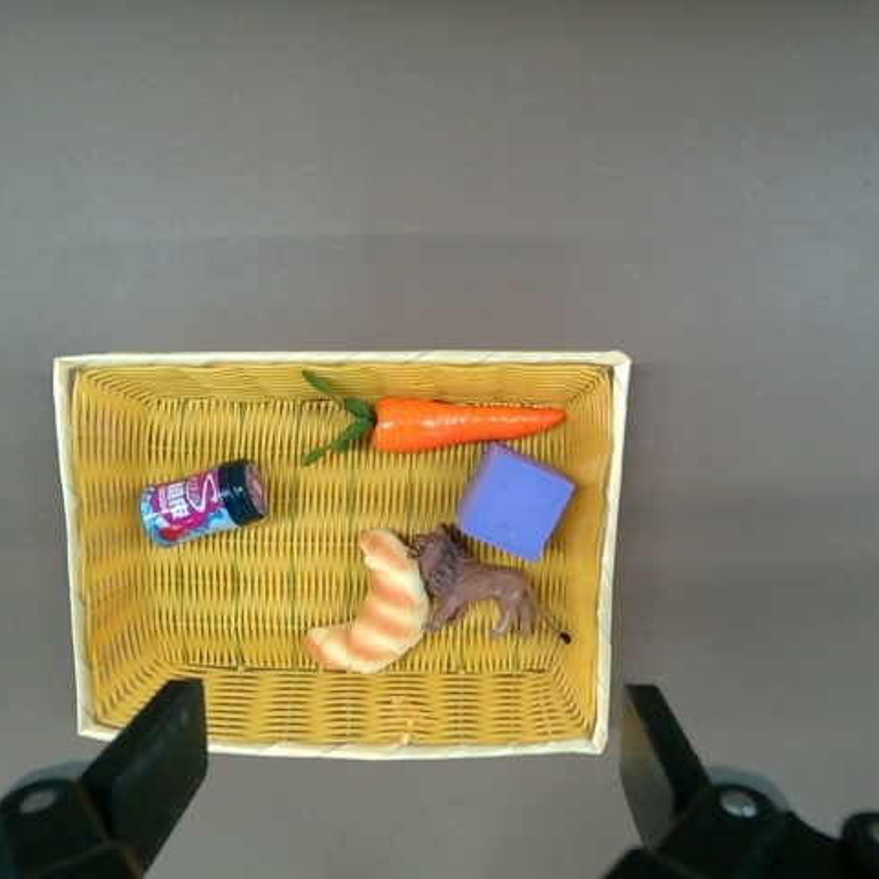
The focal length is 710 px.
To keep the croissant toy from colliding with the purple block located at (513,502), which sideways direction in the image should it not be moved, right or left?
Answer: Right
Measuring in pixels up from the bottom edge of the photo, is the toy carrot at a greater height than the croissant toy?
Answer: Yes
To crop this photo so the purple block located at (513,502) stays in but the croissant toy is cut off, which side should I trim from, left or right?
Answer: Left
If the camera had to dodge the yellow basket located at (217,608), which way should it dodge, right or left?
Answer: Right
